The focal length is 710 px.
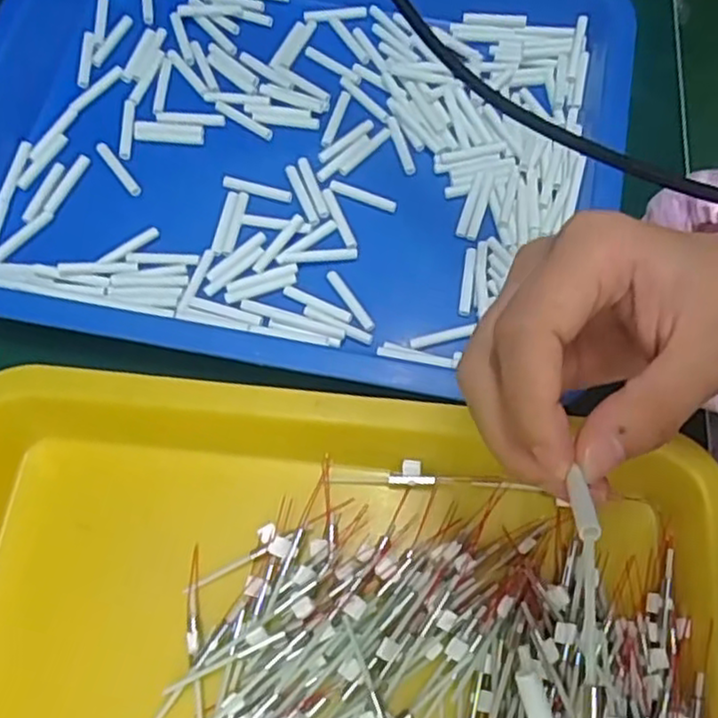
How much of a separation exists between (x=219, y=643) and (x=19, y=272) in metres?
0.205

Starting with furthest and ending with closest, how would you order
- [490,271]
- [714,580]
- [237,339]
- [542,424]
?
[490,271], [237,339], [714,580], [542,424]

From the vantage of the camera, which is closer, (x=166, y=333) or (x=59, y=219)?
(x=166, y=333)

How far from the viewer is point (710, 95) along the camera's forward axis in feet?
4.187

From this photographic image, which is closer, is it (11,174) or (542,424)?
(542,424)

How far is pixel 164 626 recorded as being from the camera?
310 mm

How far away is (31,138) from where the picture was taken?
0.403 meters

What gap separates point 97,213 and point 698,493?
0.319 meters

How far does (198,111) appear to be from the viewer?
1.320 ft

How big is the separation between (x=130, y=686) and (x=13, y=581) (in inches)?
2.55

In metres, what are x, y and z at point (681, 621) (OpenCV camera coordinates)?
(0.132, 0.108, 0.278)

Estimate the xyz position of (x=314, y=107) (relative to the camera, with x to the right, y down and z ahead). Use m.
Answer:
(-0.023, -0.136, 0.399)

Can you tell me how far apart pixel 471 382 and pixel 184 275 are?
0.677 feet

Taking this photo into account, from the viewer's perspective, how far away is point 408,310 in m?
0.352

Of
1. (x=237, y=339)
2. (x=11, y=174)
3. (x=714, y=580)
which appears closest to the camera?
(x=714, y=580)

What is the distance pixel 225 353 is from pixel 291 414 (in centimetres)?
4.1

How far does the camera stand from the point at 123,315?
0.329 m

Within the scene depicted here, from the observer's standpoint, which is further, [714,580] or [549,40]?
[549,40]

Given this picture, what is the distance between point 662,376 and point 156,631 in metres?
0.236

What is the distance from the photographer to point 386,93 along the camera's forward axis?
40.2 centimetres

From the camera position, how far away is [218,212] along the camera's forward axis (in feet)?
1.237

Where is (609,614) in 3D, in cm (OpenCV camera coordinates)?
(10.3, 10.6, 28.2)

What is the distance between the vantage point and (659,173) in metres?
0.249
